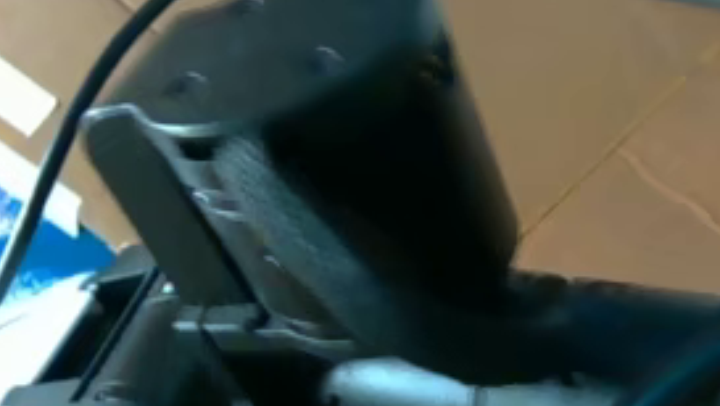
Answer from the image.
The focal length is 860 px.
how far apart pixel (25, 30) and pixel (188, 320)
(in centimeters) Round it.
Around 80cm

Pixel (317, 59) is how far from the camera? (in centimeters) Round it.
Around 15cm

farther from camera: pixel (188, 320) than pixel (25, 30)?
No

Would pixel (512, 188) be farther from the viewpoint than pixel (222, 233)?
Yes

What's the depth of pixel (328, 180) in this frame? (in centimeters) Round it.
Around 15cm

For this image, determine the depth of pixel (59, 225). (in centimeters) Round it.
Around 97cm

